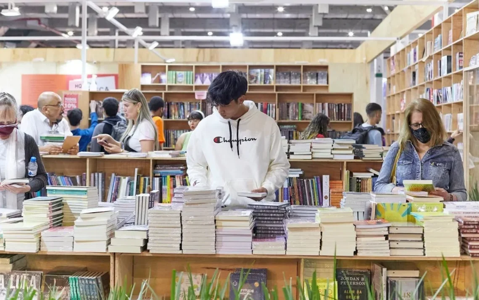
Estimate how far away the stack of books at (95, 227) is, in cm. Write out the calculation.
Opposite edges: (95, 207), (95, 252)
Physical span ≈ 22.3 cm
Span in pixels = 252 - 207 = 45 px
Focal length ≈ 490 px
Distance from the camera = focal length × physical span / span in pixels = 490 × 22.3 / 45 = 242.8 cm
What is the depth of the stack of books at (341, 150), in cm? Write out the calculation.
Opposite edges: (331, 150), (353, 150)
Physical span ≈ 22.8 cm
Span in pixels = 353 - 331 = 22 px
Distance from the camera = focal length × physical span / span in pixels = 490 × 22.8 / 22 = 507.8 cm
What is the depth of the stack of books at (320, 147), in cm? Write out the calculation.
Opposite edges: (311, 148), (332, 148)
Physical span ≈ 22.7 cm
Span in pixels = 332 - 311 = 21 px
Distance from the camera = focal length × physical span / span in pixels = 490 × 22.7 / 21 = 529.7 cm
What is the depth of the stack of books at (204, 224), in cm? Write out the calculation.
Opposite edges: (203, 186), (197, 254)
Physical span ≈ 32.9 cm
Span in pixels = √((203 - 197)² + (254 - 186)²) = 68 px
Distance from the camera = focal length × physical span / span in pixels = 490 × 32.9 / 68 = 237.1 cm
